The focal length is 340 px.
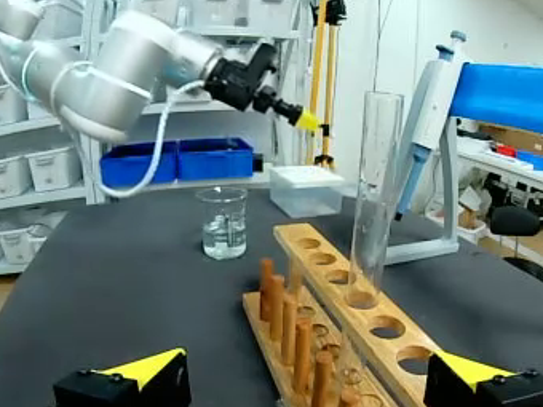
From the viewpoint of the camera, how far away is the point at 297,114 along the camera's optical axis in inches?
20.47

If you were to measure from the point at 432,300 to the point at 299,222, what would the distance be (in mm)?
282

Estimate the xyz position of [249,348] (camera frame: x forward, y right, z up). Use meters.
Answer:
(0.274, -0.021, -0.125)

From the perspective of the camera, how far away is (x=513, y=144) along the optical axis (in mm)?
2588

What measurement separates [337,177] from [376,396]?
44.5cm

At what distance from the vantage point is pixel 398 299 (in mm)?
342

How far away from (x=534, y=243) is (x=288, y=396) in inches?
123.76

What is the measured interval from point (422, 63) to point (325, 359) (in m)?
3.085

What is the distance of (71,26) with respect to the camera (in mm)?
1543

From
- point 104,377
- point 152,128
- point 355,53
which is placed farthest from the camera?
point 355,53

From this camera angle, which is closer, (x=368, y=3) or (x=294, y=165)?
(x=294, y=165)

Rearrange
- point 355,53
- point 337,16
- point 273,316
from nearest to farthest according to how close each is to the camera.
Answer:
point 273,316
point 337,16
point 355,53

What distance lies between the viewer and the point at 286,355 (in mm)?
234

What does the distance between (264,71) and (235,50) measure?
1338 millimetres

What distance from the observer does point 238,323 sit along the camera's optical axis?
30.9cm

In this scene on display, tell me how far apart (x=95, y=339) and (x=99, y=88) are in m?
0.289

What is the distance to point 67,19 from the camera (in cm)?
148.4

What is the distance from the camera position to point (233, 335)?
29.0cm

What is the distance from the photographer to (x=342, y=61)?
7.874ft

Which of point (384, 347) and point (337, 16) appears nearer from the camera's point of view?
point (384, 347)

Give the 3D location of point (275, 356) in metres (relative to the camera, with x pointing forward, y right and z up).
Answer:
(0.244, 0.001, -0.119)

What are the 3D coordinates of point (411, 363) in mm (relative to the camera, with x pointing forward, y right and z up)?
(243, 116, -134)

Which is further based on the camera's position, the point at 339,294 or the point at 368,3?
the point at 368,3
